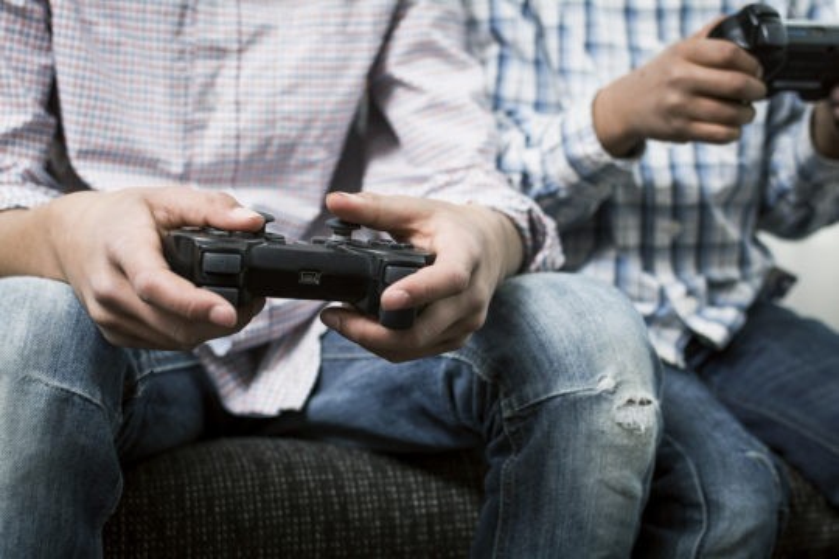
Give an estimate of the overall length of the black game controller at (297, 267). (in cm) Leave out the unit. 15.0
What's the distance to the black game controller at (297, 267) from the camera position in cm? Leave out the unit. 94.8
